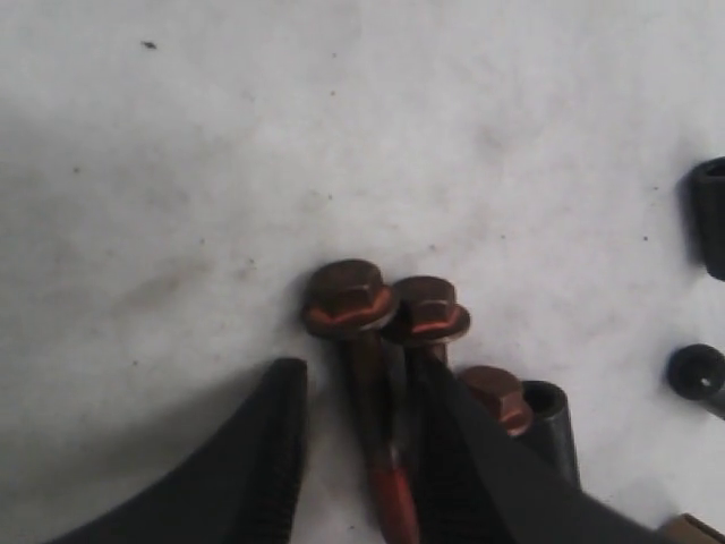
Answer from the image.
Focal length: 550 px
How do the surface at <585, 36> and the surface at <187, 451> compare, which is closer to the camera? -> the surface at <187, 451>
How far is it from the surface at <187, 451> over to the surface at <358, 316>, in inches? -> 1.8 in
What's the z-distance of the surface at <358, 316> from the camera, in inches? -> 4.2 in
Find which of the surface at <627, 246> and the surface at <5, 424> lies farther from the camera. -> the surface at <627, 246>
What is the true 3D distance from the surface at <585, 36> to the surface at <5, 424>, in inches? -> 5.8 in
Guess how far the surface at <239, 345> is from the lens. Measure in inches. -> 4.5 in
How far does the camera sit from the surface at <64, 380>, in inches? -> 4.0 in
